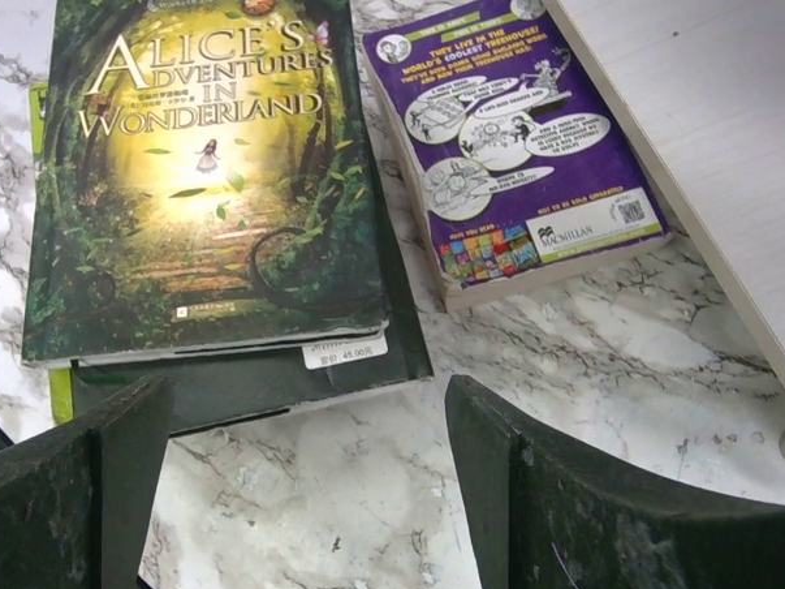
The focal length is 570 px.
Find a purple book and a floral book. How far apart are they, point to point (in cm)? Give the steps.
Purple book: pixel (527, 185), depth ≈ 33.1 cm
Floral book: pixel (206, 228), depth ≈ 24.2 cm
Gap in the image plane ≈ 17.4 cm
Depth gap = 33.1 - 24.2 = 8.9 cm
Distance = sqrt(gap in the image plane^2 + depth gap^2) = sqrt(17.4^2 + 8.9^2) = 19.5 cm
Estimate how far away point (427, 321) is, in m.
0.348
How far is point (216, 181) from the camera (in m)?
0.249
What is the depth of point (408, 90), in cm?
36.5
